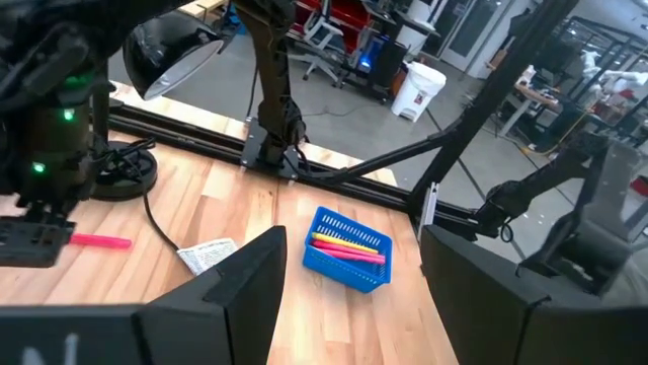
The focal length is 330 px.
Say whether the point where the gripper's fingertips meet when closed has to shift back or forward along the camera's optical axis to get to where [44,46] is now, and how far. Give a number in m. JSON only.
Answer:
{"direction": "forward", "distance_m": 0.111}

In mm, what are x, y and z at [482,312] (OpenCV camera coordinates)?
(35, 28, 73)

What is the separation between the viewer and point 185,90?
249.4 centimetres

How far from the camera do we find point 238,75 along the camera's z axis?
3.067 metres

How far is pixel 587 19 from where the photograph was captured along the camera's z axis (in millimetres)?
4482

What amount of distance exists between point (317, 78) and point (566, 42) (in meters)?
3.726

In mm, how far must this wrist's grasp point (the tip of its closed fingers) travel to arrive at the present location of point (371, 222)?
631

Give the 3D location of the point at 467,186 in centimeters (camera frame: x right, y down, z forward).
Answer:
(139.2, 0.6, 323.7)

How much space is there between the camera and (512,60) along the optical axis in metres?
0.596

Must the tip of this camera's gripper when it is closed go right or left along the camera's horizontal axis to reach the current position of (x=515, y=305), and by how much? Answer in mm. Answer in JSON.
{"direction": "right", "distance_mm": 26}

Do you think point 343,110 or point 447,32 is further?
point 447,32

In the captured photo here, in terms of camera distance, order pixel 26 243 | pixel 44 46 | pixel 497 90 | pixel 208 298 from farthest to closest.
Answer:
1. pixel 497 90
2. pixel 26 243
3. pixel 44 46
4. pixel 208 298

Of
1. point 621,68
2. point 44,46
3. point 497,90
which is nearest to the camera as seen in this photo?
point 44,46

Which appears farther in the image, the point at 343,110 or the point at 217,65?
the point at 343,110

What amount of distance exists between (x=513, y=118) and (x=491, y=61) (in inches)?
39.80

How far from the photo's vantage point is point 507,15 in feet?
15.844

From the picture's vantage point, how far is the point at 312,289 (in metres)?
0.532

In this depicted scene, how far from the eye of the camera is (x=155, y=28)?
391mm

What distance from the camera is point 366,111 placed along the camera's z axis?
3.691 metres

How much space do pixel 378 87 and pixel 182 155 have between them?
12.114 ft

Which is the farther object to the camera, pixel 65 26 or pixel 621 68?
pixel 621 68

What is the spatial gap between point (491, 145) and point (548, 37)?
4.380 meters

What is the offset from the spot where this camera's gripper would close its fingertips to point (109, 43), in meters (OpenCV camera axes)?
(-0.181, -0.131, 0.146)

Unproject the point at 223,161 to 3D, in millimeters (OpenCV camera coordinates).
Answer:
(-218, -50, 691)

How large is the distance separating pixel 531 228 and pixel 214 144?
3212 mm

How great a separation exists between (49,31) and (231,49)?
3.638 metres

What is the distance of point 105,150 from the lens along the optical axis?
0.514 metres
